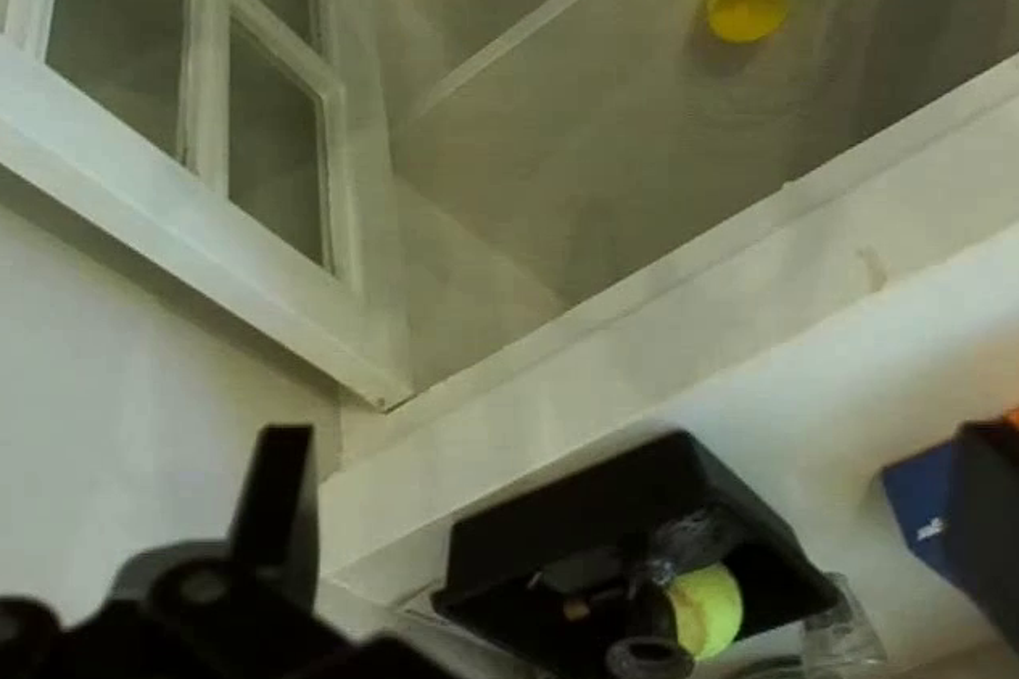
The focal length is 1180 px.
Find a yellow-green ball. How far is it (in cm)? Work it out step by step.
Location: (707, 612)
Edges: (697, 568), (718, 656)
Apparent span = √((718 − 697)² + (656 − 568)²) = 90 px
Actual span ≈ 5.0 cm
Depth = focal length × actual span / apparent span = 1180 × 5.0 / 90 = 65.6 cm
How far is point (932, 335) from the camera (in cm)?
55.6
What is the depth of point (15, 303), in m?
0.619
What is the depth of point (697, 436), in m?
0.612
